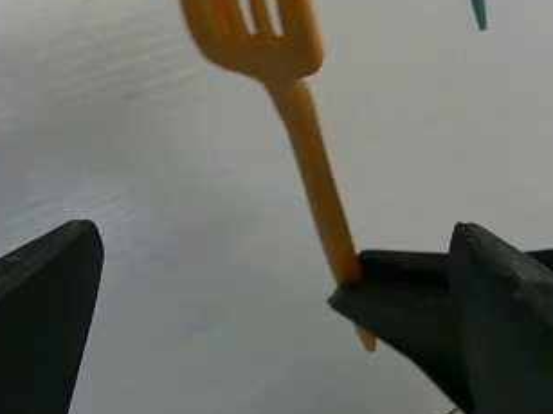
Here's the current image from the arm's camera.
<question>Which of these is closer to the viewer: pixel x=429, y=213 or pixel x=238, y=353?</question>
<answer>pixel x=238, y=353</answer>
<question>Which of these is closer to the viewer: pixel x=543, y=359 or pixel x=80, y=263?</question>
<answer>pixel x=543, y=359</answer>
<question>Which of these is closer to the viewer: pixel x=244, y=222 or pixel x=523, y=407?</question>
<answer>pixel x=523, y=407</answer>
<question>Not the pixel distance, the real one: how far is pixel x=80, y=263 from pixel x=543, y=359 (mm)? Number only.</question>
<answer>88</answer>
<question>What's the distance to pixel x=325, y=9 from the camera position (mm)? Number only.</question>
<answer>313</answer>
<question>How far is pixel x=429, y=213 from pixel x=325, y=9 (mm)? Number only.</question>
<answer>141</answer>
